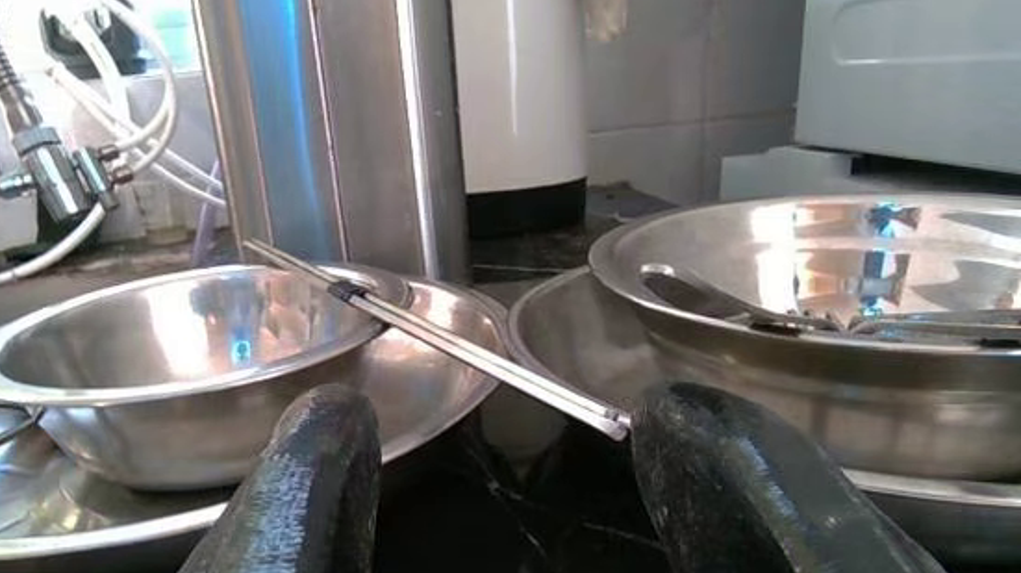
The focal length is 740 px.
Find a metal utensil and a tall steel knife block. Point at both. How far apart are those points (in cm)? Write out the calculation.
Metal utensil: pixel (532, 384), depth ~ 16.8 cm
Tall steel knife block: pixel (323, 15), depth ~ 29.8 cm
Offset across the image ~ 15.9 cm
Depth offset = 29.8 - 16.8 = 13.0 cm
Distance = sqrt(offset across the image**2 + depth offset**2) = sqrt(15.9**2 + 13.0**2) = 20.5 cm
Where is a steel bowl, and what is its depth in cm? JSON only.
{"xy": [154, 403], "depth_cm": 17.4}
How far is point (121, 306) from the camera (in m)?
0.241
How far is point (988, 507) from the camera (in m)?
0.130
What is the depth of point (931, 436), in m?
0.163
